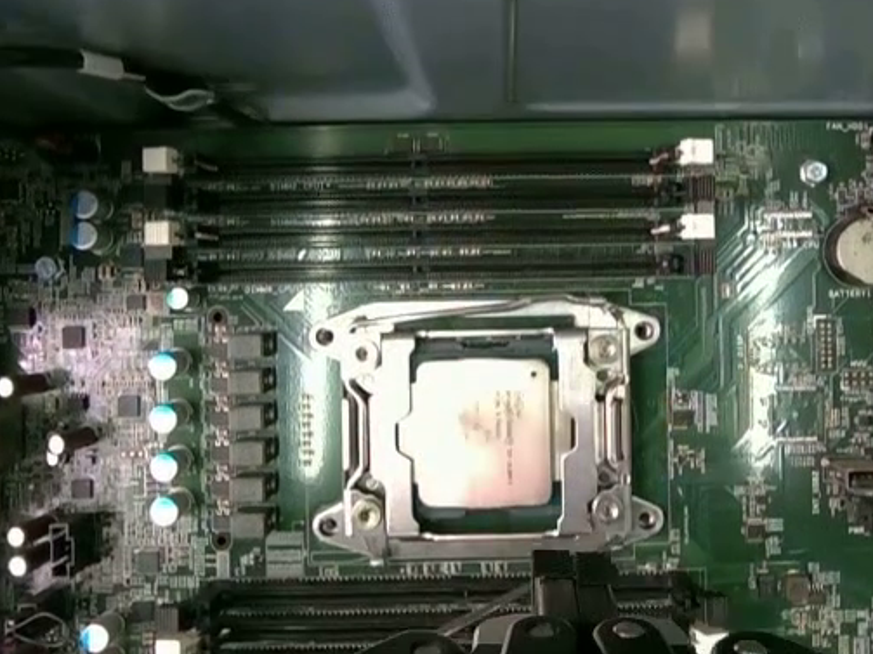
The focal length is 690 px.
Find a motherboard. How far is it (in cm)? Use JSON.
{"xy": [299, 379], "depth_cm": 20.3}
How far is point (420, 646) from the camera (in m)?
0.10
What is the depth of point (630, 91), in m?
0.19
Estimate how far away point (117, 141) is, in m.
0.20
